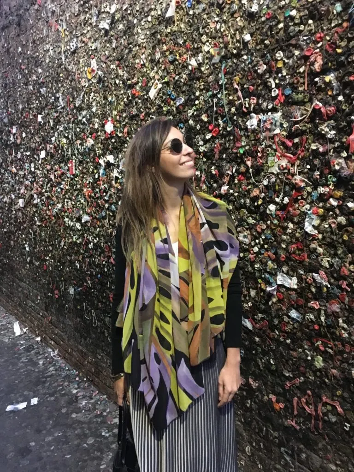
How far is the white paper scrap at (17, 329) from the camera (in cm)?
487.5
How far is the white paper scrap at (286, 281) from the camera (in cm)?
173.4
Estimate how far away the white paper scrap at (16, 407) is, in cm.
316.2
